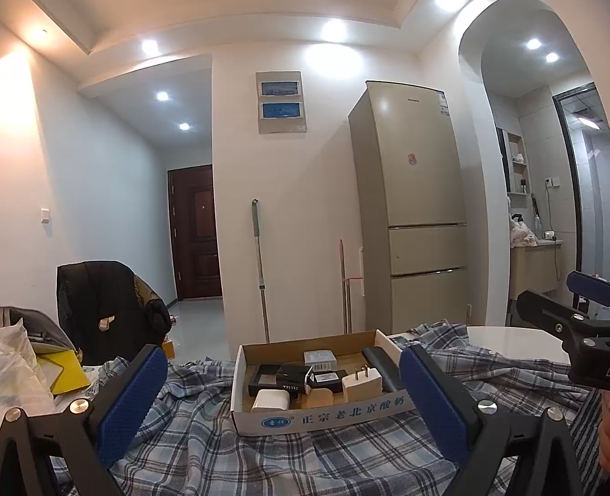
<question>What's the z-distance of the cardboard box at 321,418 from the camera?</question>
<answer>approx. 26.6 centimetres</answer>
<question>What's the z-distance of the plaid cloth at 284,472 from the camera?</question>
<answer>approx. 18.6 centimetres</answer>
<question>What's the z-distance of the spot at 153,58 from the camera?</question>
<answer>approx. 160.2 centimetres</answer>
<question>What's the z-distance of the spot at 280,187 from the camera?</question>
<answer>approx. 176.7 centimetres</answer>
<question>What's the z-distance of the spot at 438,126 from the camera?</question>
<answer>approx. 136.5 centimetres</answer>
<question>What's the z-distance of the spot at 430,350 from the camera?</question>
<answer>approx. 42.9 centimetres</answer>
